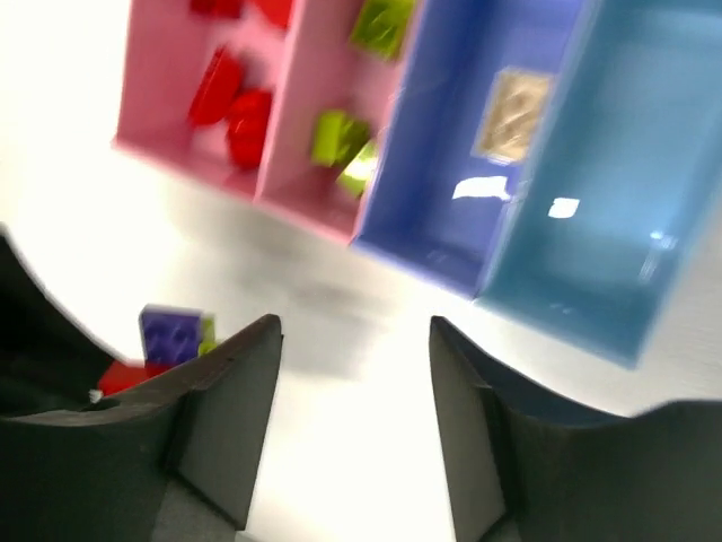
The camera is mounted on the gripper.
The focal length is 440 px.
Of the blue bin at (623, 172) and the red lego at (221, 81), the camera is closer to the blue bin.
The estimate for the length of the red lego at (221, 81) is 6 centimetres.
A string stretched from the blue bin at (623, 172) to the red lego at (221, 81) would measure 28 centimetres.
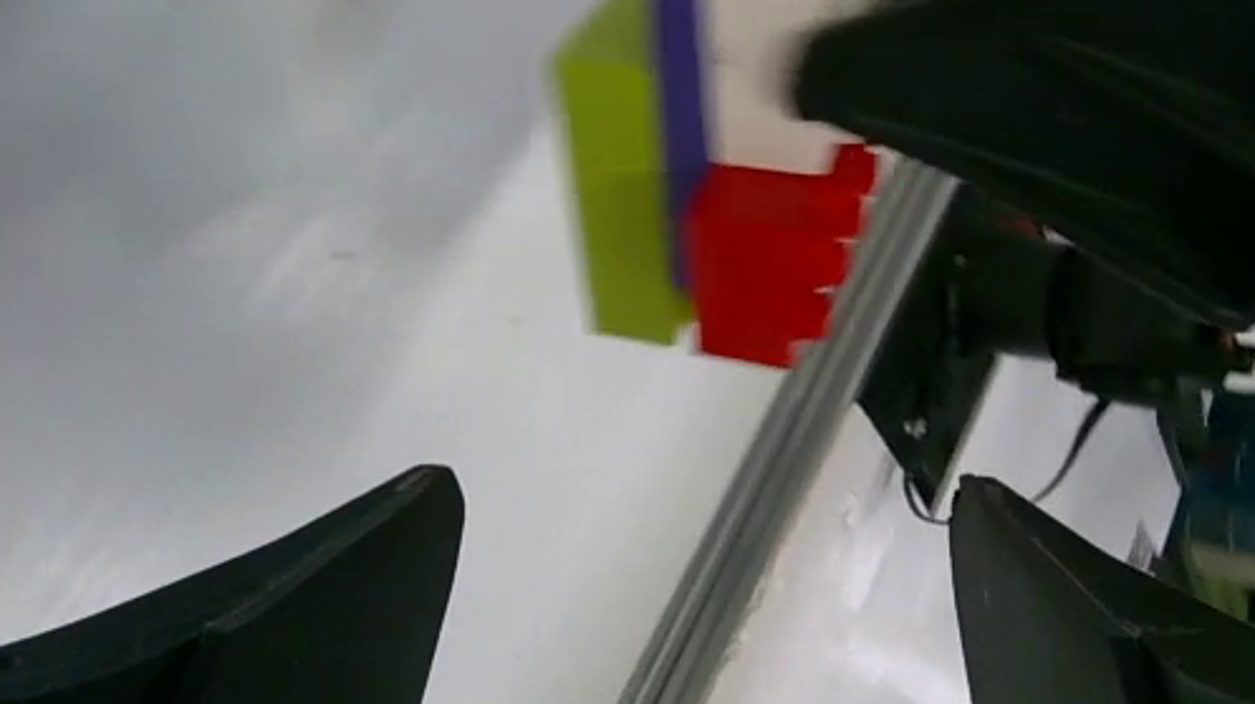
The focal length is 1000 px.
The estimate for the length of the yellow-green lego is 7 centimetres.
